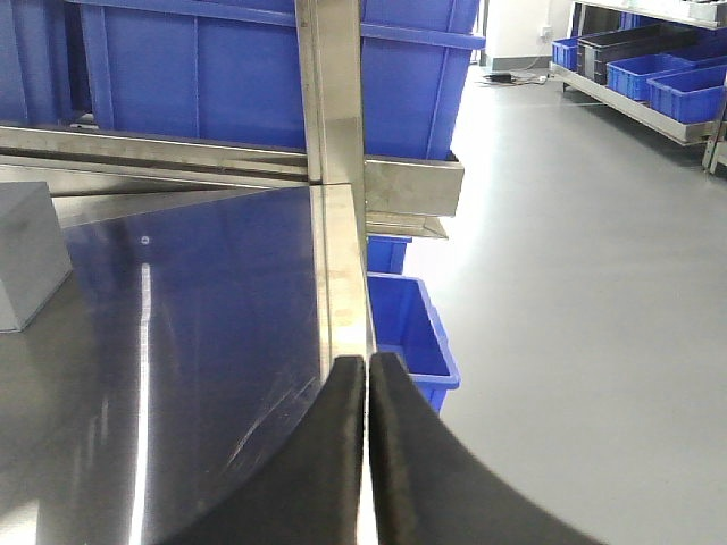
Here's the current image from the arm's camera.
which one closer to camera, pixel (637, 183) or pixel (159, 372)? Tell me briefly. Pixel (159, 372), by the look of it.
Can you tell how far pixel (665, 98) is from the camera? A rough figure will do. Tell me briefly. Looks like 3.0 m.
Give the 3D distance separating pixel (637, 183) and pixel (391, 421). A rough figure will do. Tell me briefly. Roughly 3.0 m.
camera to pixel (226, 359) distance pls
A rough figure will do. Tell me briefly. Looks like 0.4 m.
